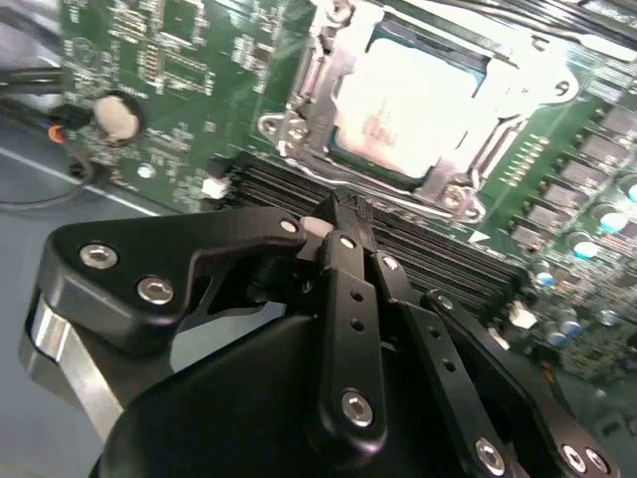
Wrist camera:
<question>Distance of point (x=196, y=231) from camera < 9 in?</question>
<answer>yes</answer>
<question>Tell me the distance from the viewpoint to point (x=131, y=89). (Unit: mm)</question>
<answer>Maybe 170 mm.</answer>
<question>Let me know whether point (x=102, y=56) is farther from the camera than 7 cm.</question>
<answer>yes</answer>
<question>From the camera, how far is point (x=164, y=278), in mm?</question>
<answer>73 mm or so.</answer>
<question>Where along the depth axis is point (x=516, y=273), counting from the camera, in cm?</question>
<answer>It's about 17.7 cm away.</answer>
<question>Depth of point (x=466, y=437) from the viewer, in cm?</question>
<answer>Looks like 6.6 cm.</answer>
